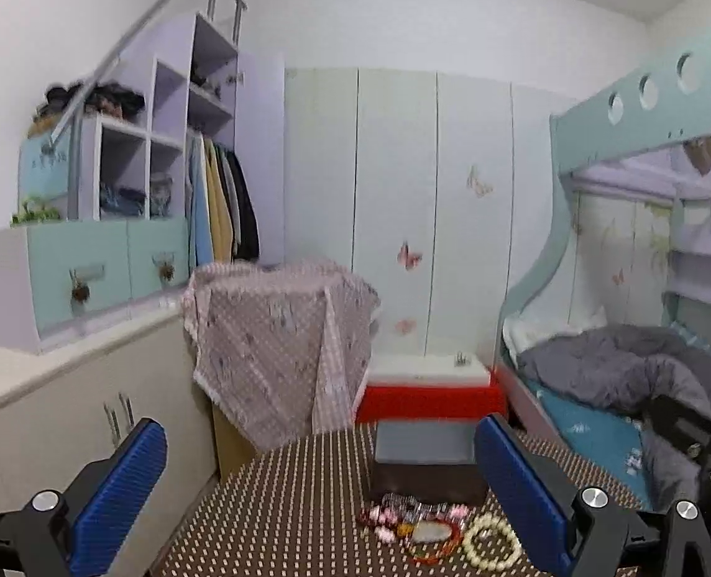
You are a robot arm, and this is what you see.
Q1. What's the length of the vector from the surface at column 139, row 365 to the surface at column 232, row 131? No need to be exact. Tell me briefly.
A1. About 4ft.

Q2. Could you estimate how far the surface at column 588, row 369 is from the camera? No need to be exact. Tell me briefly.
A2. Looks like 4ft.

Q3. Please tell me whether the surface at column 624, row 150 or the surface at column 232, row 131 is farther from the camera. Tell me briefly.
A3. The surface at column 232, row 131 is the farther one.

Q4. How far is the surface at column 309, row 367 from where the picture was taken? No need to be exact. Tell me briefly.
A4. Looks like 4ft.

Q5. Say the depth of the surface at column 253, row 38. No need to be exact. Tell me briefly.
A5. Roughly 6ft.

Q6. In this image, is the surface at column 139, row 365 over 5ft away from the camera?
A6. Nope

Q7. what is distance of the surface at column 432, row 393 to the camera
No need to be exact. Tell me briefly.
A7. About 5ft from the camera.

